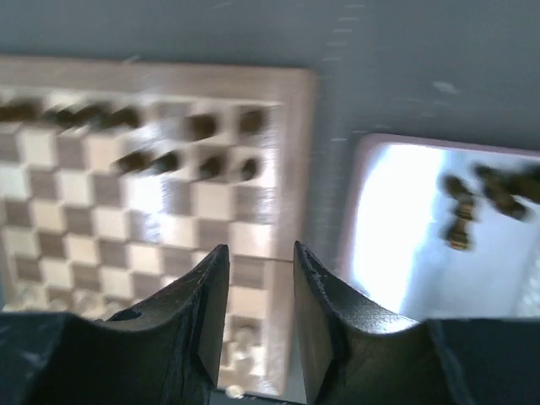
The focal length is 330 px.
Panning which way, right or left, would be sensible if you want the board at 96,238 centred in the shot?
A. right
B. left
B.
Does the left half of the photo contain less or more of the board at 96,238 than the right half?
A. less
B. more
B.
